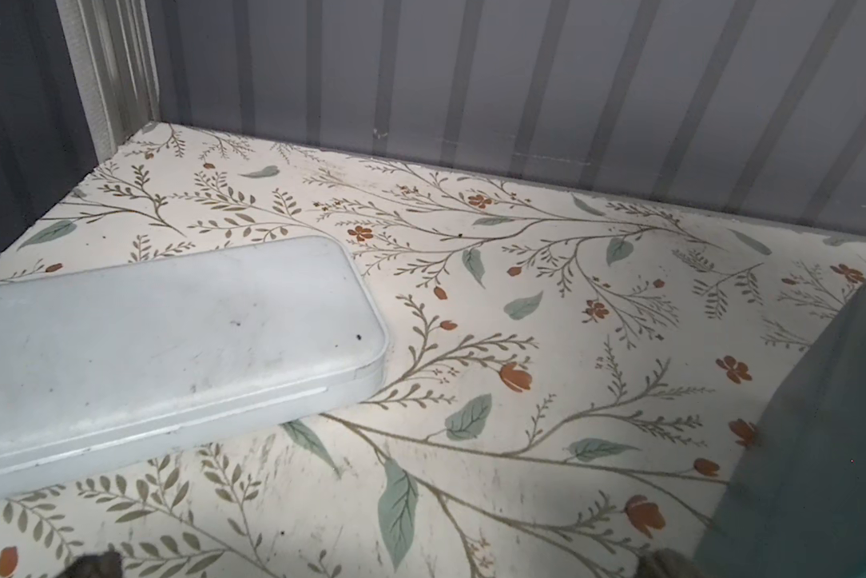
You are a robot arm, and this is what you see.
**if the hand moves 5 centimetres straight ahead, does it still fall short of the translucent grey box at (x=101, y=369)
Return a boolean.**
true

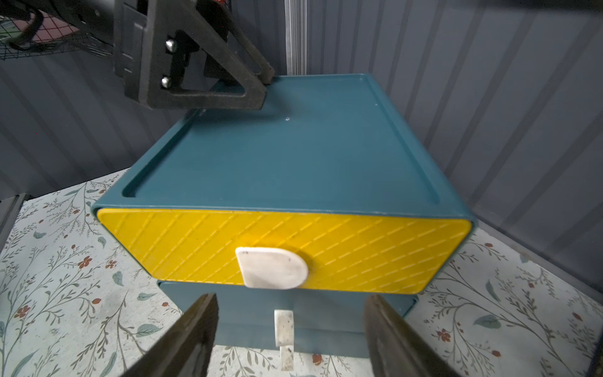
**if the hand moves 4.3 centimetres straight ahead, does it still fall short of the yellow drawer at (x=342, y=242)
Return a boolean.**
false

